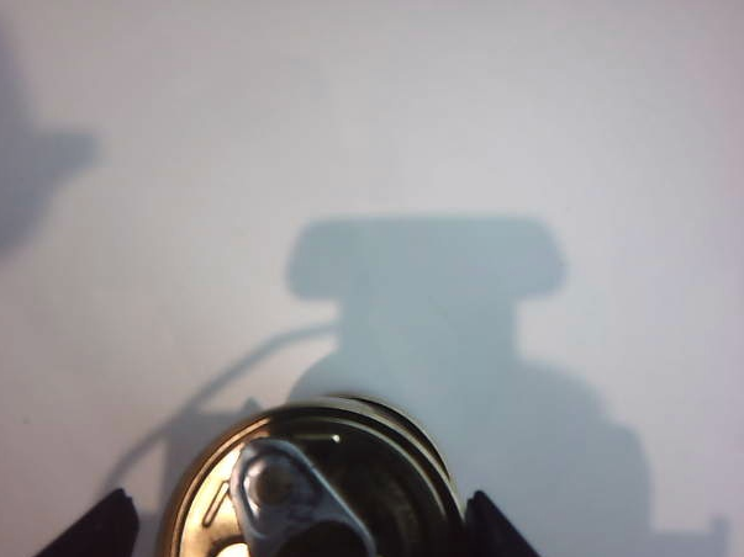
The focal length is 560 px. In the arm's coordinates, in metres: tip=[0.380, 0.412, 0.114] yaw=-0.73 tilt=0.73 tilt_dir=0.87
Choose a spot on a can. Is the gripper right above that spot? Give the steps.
Can: pixel (380, 468)
Where the gripper would land: (304, 510)
Offset right in the image: about 0.014 m
Offset up in the image: about 0.007 m
Image right, in the arm's axes = (cos(yaw), sin(yaw)) = (cos(-0.73), sin(-0.73)) = (0.745, -0.667)
Image up, in the arm's axes = (-sin(yaw), cos(yaw)) = (0.667, 0.745)
Move = offset right * image right + offset up * image up = 0.014 * (0.745, -0.667) + 0.007 * (0.667, 0.745) = (0.015, -0.004) m
New position = tip + move = (0.380, 0.412) + (0.015, -0.004) = (0.395, 0.408) m
Distance to move = sqrt(0.015^2 + (-0.004)^2) = 0.016 m
Lined up (within 0.02 m)? 0.016 < 0.02, so yes
